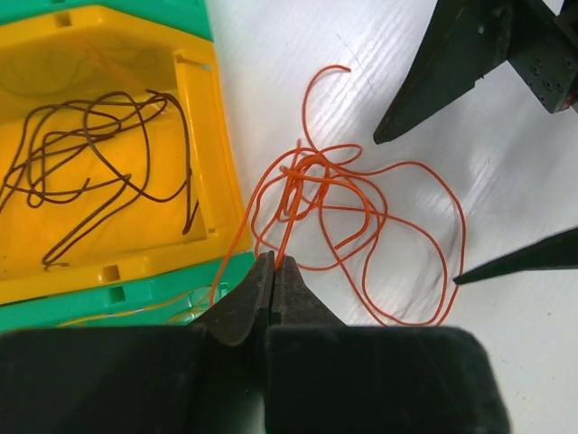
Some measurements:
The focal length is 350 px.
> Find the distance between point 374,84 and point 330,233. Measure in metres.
0.100 m
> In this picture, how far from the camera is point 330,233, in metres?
0.230 m
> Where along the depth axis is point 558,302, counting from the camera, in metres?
0.228 m
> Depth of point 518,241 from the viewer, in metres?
0.228 m
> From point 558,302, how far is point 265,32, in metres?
0.259 m
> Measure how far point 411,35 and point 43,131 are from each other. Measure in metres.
0.243 m
